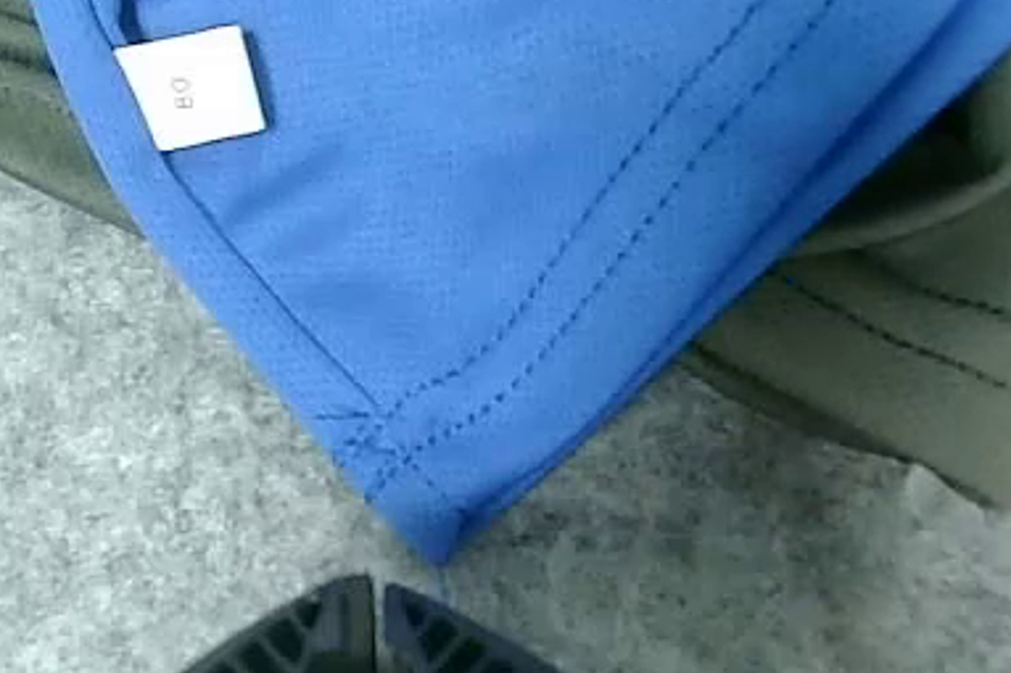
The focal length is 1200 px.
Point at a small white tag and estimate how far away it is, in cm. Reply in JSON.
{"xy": [191, 88], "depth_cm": 14.3}
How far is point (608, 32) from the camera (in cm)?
12.4
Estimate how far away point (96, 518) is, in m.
0.176
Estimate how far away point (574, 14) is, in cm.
12.6
